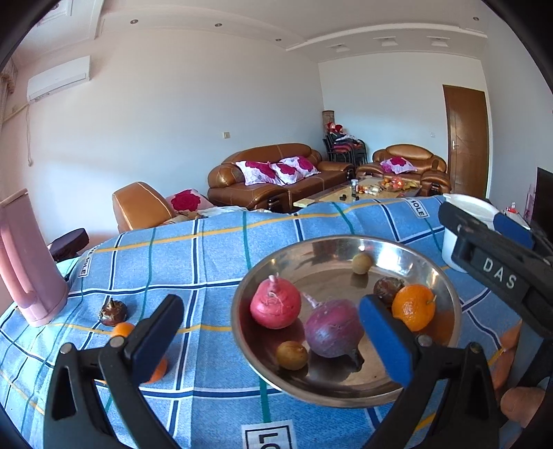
In camera coordinates, the red radish at [275, 306] has a depth of 7.1 inches.
The steel bowl lies at roughly 11.0 inches from the camera.
The breadth of the red radish at [275, 306] is about 1.8 inches.
The distance from the camera to the blue checked cloth comes out to 5.3 inches.
